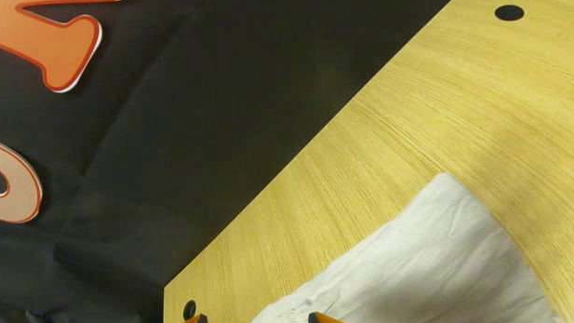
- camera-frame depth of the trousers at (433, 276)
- Approximately 0.211 m
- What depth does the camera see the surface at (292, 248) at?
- Approximately 0.413 m
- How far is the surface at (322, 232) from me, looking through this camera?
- Approximately 0.385 m
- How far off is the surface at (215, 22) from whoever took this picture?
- Approximately 0.323 m
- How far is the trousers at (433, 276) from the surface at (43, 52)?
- Approximately 0.500 m
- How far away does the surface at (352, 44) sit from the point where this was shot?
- Approximately 0.403 m
